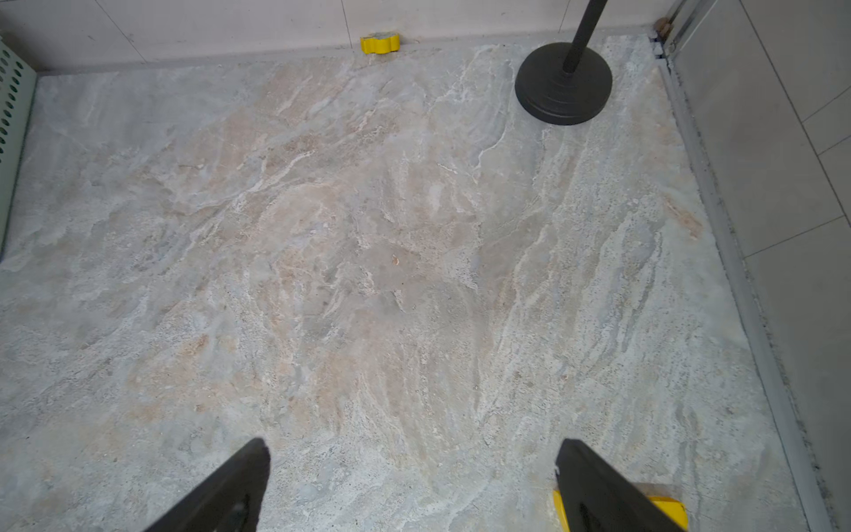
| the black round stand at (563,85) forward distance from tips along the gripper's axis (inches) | 15 |
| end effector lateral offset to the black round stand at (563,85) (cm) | 18 right |
